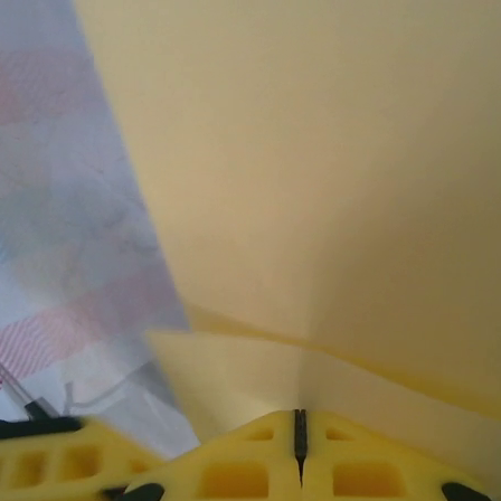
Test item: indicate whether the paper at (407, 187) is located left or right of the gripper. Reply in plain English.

With the gripper as reference, the paper at (407, 187) sits to the right.

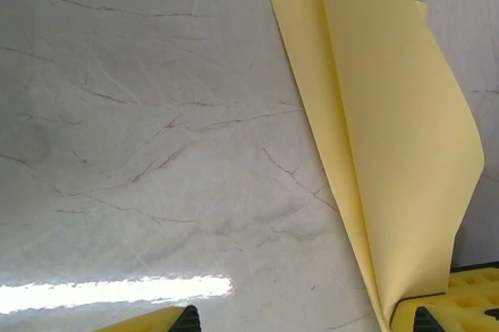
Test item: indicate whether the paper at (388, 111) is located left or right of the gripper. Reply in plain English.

With the gripper as reference, the paper at (388, 111) sits to the right.

